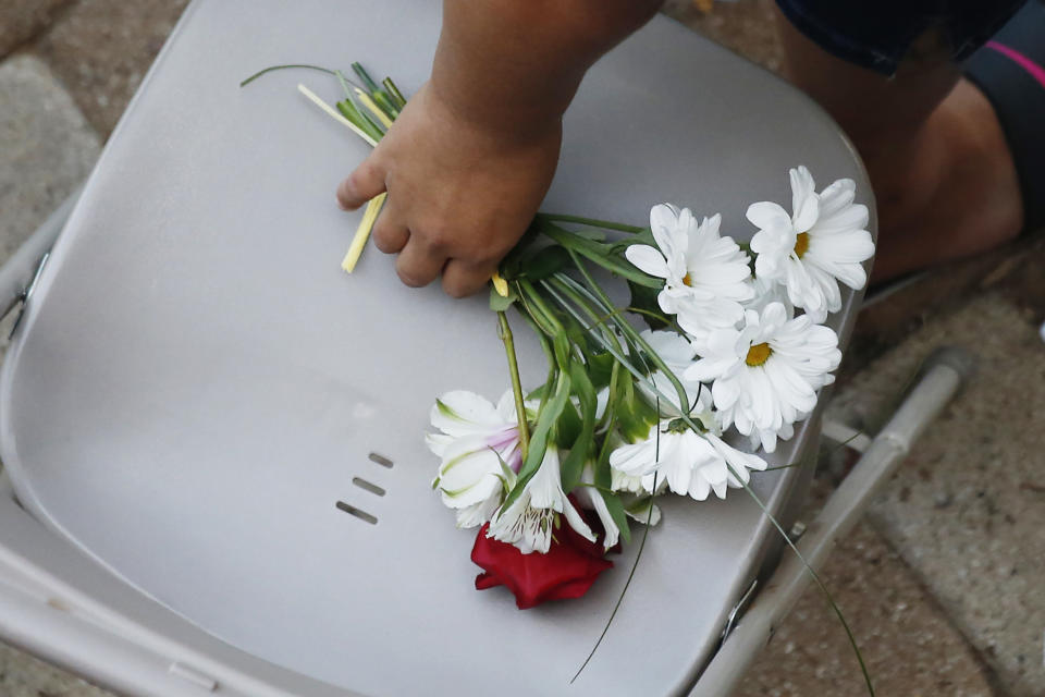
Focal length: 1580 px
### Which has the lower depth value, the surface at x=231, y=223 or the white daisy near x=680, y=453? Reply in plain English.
The white daisy near x=680, y=453 is closest.

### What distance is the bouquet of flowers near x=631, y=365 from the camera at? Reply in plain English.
69.8 cm, roughly.

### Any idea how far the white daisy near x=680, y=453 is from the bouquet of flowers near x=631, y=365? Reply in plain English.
It comes to 4.8 cm.

